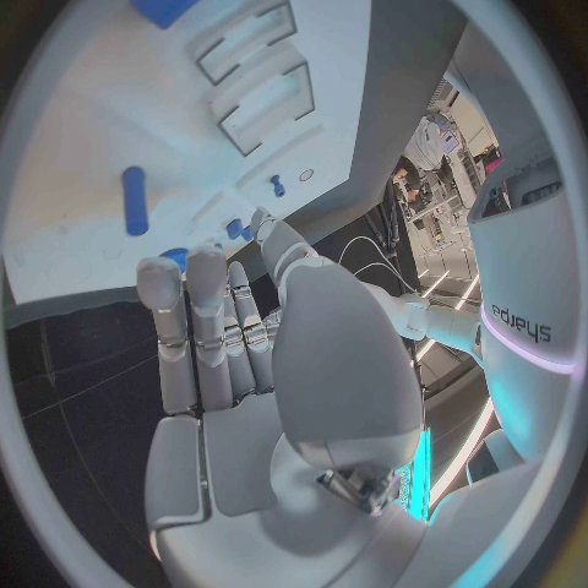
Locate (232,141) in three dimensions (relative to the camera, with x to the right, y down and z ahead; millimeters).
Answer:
(-41, -89, 98)

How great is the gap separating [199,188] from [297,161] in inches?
4.50

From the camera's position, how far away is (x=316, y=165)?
20.4 centimetres

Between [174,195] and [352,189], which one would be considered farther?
[352,189]

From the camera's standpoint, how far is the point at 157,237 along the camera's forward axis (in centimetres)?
16.5

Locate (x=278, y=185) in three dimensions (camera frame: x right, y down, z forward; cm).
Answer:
(-1.1, -10.1, 17.8)

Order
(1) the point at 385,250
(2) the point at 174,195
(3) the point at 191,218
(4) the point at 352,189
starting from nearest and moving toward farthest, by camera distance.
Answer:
1. (2) the point at 174,195
2. (3) the point at 191,218
3. (4) the point at 352,189
4. (1) the point at 385,250

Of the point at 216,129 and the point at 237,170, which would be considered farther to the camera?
the point at 237,170

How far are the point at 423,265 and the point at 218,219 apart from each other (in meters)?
5.010

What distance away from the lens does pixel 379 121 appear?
158mm

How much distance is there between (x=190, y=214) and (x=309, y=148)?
154 mm

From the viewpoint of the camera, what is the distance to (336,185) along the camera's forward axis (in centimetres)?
28.8

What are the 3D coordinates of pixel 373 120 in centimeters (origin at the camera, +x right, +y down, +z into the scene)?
(10.9, -17.8, 15.2)

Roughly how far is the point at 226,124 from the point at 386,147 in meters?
0.287

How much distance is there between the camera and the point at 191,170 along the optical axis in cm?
12.0

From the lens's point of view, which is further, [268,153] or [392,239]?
[392,239]

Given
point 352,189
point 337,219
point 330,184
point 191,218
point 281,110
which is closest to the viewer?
point 281,110

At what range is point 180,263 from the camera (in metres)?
0.220

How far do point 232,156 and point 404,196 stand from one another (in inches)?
144.26

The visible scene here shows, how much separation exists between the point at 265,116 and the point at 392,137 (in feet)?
0.807

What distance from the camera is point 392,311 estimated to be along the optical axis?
1.367ft

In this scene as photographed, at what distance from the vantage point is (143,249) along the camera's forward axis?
6.51 inches

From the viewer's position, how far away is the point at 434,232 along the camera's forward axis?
2.730 meters
